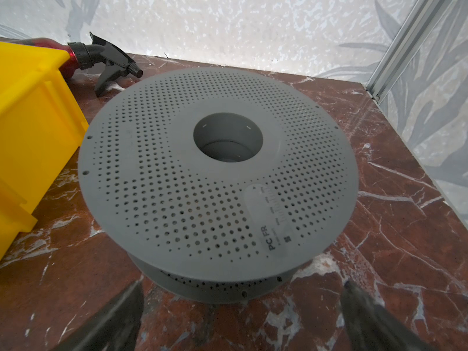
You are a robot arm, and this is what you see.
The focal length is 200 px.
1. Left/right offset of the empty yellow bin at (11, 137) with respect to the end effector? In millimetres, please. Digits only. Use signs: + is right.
-157
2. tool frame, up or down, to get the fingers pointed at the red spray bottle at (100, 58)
up
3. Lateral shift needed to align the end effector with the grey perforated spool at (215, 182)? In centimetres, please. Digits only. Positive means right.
-1.4
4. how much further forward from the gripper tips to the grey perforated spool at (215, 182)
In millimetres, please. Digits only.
51
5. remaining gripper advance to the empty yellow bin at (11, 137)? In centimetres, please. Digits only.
7.5
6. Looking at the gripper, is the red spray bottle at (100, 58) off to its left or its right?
left
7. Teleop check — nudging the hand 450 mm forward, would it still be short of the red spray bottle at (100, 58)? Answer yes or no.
no
